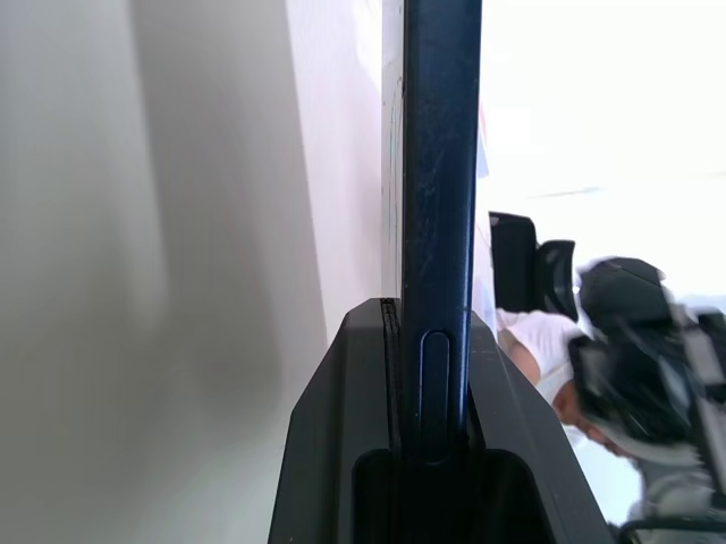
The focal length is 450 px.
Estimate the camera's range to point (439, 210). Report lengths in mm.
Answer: 58 mm from the camera.
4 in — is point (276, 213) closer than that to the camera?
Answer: nope
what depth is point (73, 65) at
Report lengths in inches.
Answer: Looks like 3.0 in.
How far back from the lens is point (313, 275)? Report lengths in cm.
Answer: Roughly 15.9 cm.
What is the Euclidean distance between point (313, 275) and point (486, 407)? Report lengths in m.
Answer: Looks like 0.103 m.
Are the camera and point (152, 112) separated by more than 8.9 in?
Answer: nope
